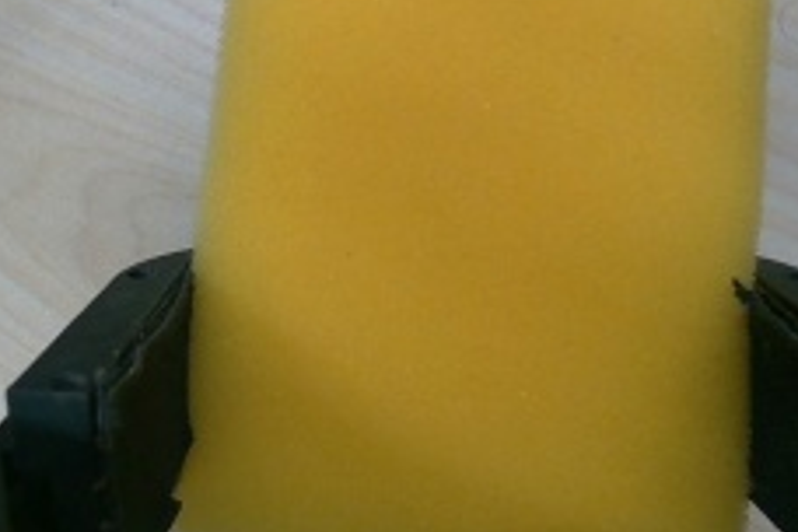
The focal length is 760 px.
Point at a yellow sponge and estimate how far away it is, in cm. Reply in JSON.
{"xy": [481, 208], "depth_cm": 9.0}
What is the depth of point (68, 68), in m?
0.187
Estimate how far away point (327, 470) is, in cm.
8.9
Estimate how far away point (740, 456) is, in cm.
8.8
